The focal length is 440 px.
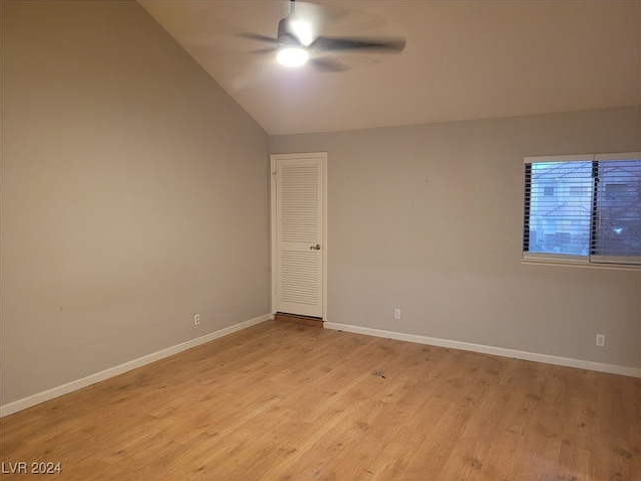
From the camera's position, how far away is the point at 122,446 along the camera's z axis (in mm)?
2774

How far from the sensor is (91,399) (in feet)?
11.2

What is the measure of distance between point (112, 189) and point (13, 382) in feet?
5.41

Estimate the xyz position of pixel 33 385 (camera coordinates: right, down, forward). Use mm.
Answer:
(-2156, 1093, 3295)

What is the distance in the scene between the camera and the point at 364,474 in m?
2.50

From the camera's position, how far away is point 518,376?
3.95 meters

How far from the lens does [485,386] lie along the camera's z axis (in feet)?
12.3

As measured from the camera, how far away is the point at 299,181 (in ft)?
18.5

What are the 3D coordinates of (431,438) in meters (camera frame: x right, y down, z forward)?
(0.73, 1.31, 2.90)

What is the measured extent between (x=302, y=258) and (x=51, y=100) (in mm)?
3243

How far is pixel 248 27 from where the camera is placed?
3.87 m

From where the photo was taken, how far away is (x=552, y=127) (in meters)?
4.15

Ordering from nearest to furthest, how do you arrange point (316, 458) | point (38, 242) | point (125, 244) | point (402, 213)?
point (316, 458) → point (38, 242) → point (125, 244) → point (402, 213)

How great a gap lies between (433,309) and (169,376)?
9.16 feet

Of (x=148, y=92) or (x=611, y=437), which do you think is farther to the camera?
(x=148, y=92)

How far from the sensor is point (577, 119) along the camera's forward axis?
405cm

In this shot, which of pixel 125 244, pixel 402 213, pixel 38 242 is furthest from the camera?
pixel 402 213

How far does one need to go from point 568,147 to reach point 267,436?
363cm

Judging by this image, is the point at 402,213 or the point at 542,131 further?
the point at 402,213

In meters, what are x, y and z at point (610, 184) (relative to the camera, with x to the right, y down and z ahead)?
(2.59, -0.50, 3.92)

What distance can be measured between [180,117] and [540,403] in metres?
4.15

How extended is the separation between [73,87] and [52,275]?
149 cm

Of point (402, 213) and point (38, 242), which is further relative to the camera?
point (402, 213)
